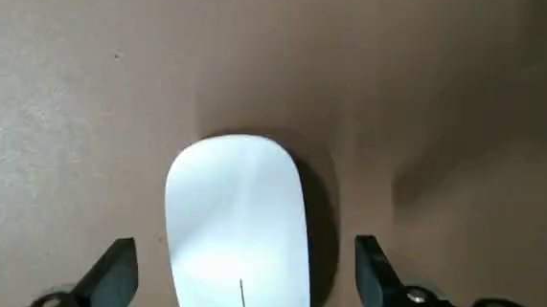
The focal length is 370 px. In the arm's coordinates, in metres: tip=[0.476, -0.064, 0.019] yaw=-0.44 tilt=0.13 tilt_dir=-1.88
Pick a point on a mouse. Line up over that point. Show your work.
Mouse: at (237, 230)
Going straight down, the gripper lands at: (249, 241)
Offset right in the image ~ -0.005 m
Offset up in the image ~ 0.006 m
Image right, in the arm's axes = (cos(yaw), sin(yaw)) = (cos(-0.44), sin(-0.44)) = (0.905, -0.426)
Image up, in the arm's axes = (-sin(yaw), cos(yaw)) = (0.426, 0.905)
Move = offset right * image right + offset up * image up = -0.005 * (0.905, -0.426) + 0.006 * (0.426, 0.905) = (-0.002, 0.008) m
Goal = tip + move = (0.476, -0.064) + (-0.002, 0.008) = (0.474, -0.056) m
Length of the move = sqrt((-0.002)**2 + 0.008**2) = 0.008 m
Already lined up (within 0.02 m)? 0.008 < 0.02, so yes
